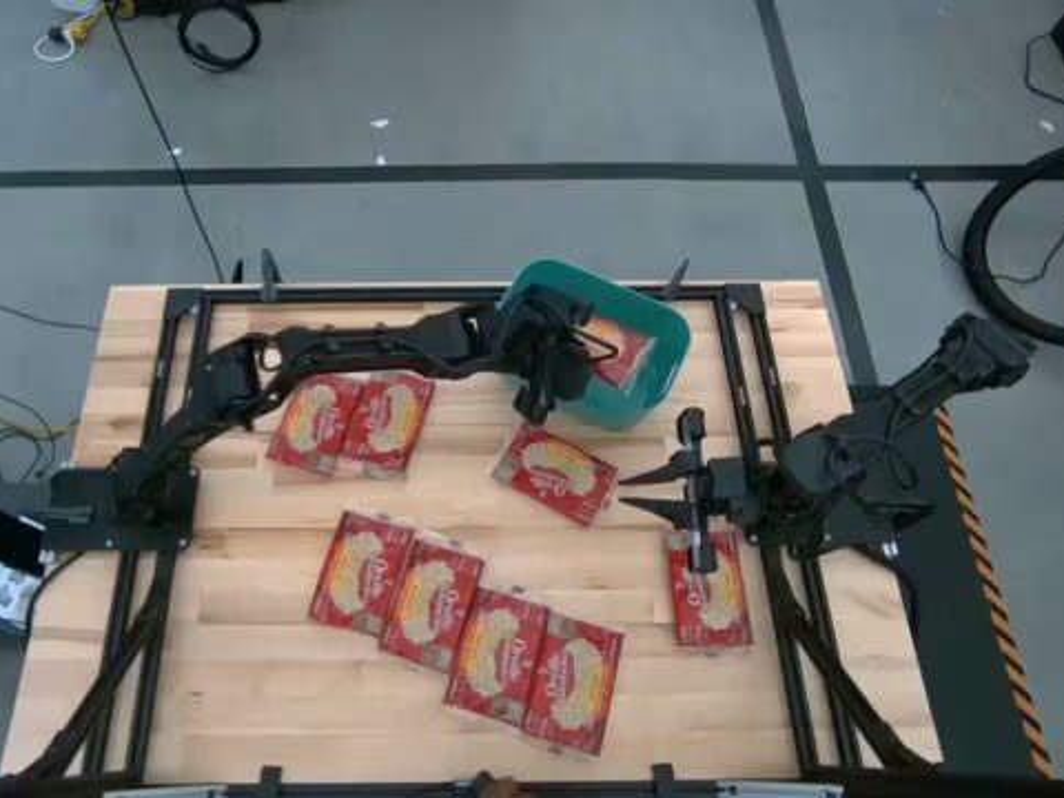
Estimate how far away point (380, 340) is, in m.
0.796
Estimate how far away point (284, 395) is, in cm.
77.3
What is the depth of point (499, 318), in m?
0.830
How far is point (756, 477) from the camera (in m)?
0.763
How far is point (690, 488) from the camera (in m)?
0.789
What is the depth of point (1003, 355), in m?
0.812
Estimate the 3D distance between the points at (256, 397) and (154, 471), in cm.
22.6
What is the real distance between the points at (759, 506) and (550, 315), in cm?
30.8
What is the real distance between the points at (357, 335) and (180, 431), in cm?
24.3
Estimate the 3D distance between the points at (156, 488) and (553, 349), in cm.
53.8
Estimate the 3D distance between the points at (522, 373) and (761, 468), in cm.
30.5
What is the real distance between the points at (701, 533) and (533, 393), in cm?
29.3
